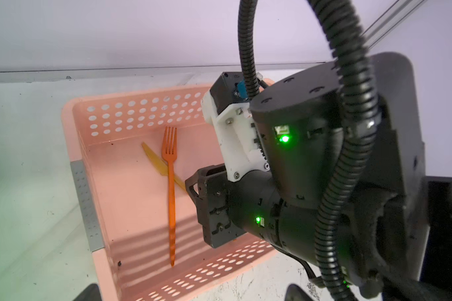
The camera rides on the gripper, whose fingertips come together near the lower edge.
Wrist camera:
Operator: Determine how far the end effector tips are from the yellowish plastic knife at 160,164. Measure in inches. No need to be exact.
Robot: 9 in.
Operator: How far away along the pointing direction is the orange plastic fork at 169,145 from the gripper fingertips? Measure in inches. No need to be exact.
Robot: 10 in.
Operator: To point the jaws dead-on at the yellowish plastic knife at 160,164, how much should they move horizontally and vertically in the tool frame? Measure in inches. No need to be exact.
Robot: Left by 2 in, down by 2 in.
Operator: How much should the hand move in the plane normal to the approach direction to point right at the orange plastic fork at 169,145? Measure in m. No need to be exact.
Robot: Left by 0.03 m, down by 0.03 m.
